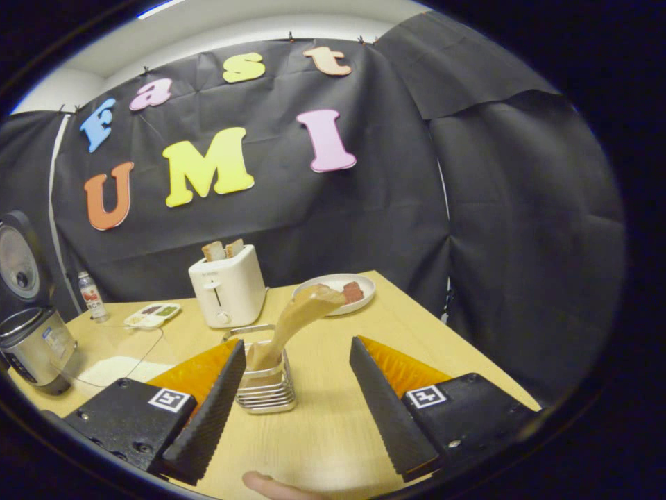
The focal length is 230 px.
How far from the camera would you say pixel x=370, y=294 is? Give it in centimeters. About 49.0 cm from the camera.
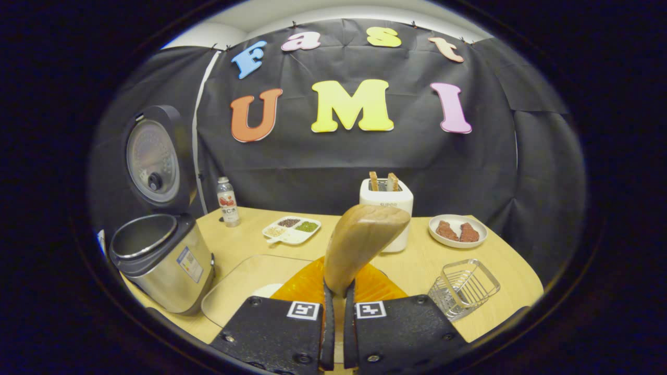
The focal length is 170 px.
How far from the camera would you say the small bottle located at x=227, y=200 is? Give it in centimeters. About 49.5 cm from the camera.
